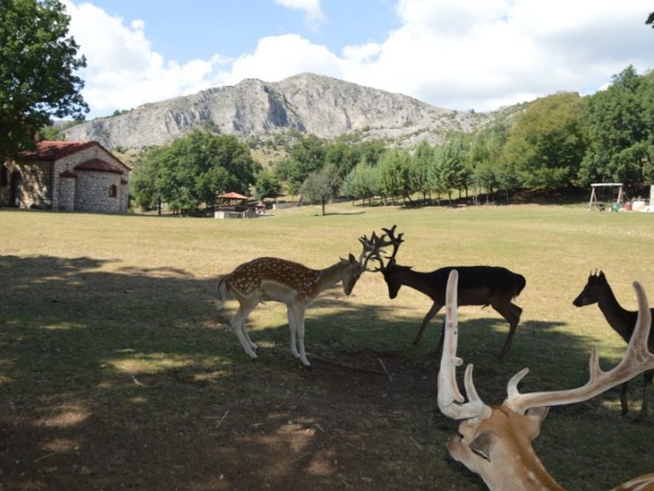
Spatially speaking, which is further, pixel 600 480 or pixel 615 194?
pixel 615 194

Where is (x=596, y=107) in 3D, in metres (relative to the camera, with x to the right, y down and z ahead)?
(40.09, -20.55, 77.13)

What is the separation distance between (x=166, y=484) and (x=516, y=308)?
7.69 meters

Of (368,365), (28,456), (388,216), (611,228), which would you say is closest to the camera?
(28,456)

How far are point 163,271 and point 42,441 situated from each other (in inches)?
460

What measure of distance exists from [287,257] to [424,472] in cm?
1585

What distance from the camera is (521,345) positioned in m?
10.7

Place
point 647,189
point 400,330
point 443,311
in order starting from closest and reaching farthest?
point 400,330 < point 443,311 < point 647,189

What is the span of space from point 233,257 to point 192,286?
19.1ft

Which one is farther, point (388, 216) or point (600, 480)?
point (388, 216)

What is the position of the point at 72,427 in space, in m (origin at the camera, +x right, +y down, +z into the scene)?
(-2.76, 1.98, 5.55)

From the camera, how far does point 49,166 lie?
50819 millimetres

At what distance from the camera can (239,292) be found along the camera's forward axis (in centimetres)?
872

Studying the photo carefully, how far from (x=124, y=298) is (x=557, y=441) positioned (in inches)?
386

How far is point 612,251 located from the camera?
2494cm

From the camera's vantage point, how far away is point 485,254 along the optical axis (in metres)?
23.4

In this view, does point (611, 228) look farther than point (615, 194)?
No

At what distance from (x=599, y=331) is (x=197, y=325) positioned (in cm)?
942

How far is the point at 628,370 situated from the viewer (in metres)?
3.25

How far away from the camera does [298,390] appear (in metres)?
7.36

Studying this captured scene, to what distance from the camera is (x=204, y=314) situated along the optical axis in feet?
37.3

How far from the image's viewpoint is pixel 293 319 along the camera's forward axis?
8915mm

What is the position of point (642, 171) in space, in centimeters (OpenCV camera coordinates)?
(4381, -1033, 7205)
